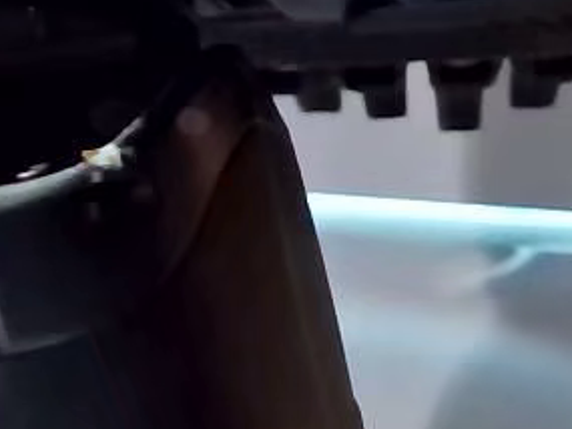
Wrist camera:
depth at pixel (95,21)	65 millimetres.
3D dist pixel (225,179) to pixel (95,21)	22 millimetres.
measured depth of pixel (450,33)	70 millimetres.
